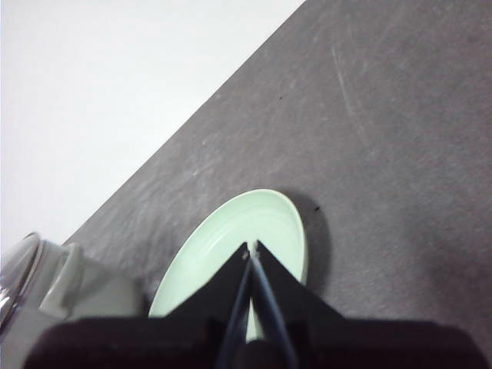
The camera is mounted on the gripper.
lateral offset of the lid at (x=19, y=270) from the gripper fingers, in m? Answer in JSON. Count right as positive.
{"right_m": -0.226}
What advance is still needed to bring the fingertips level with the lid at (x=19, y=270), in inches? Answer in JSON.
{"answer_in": 6.7}
